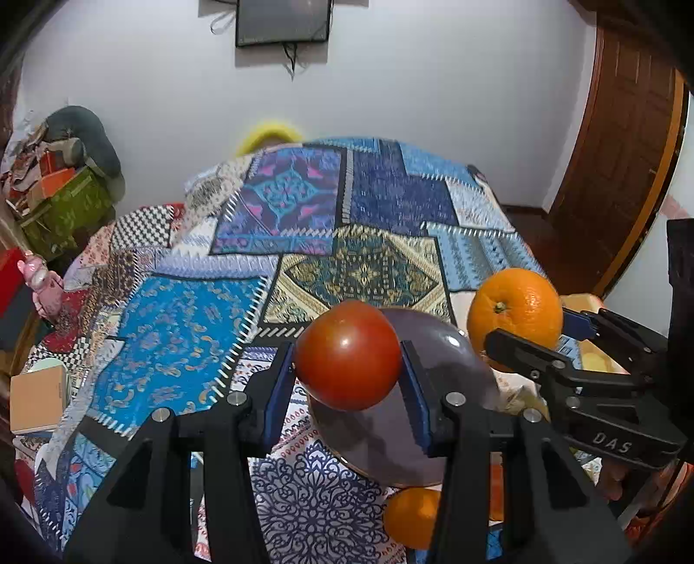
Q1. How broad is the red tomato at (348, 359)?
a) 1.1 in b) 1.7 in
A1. b) 1.7 in

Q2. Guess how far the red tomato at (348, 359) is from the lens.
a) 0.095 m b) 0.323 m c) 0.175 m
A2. a) 0.095 m

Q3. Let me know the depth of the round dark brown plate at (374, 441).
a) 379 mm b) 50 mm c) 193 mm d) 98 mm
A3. c) 193 mm

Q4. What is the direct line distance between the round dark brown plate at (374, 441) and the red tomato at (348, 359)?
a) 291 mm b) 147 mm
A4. b) 147 mm

